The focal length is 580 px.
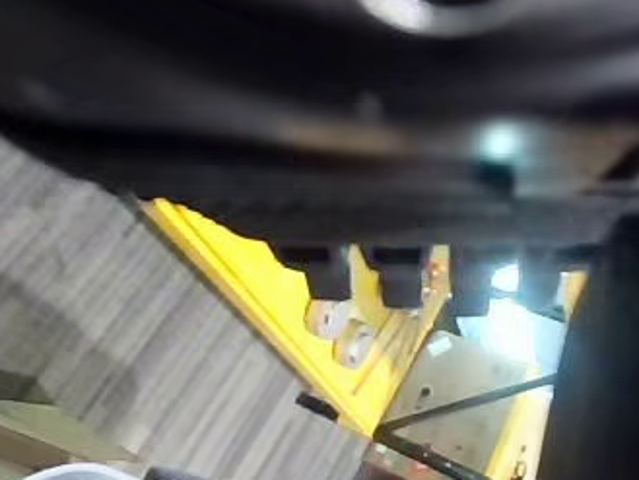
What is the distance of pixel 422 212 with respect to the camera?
6.5 cm

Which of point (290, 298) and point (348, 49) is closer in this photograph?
point (348, 49)

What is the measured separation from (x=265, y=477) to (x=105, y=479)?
121.7cm

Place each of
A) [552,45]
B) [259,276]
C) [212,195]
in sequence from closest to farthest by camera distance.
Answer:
1. [552,45]
2. [212,195]
3. [259,276]

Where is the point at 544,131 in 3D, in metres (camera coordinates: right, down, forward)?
(0.018, -0.009, 0.046)

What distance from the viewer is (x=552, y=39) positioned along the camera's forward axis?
0.04m

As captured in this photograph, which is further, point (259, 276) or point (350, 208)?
point (259, 276)

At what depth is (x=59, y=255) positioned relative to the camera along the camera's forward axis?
912 mm

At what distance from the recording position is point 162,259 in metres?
1.06

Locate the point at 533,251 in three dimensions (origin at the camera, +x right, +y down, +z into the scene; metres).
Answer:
(0.034, 0.001, 0.089)

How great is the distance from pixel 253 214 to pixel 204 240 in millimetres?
762

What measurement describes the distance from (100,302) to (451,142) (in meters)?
1.00

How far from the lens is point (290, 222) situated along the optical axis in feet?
0.25

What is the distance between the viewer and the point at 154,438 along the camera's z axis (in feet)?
3.74

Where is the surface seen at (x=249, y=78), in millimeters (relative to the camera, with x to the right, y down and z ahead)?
(-5, -12, 50)

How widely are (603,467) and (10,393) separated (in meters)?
0.99

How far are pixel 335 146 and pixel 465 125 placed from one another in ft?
0.04

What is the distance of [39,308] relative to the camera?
2.970 ft

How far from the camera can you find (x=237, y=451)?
1361mm

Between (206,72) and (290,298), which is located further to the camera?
(290,298)

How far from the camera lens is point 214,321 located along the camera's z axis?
1194 mm

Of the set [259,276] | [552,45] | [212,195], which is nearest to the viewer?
[552,45]

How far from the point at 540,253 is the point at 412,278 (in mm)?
41
